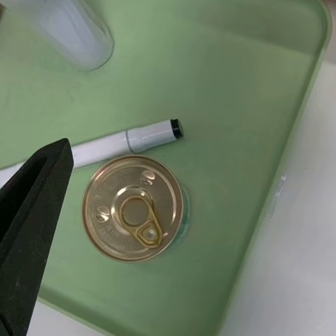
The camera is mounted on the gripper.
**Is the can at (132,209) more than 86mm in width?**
no

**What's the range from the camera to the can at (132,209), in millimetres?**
259mm

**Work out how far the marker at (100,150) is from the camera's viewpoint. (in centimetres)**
29.0cm

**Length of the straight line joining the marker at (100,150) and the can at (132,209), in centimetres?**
5.6cm

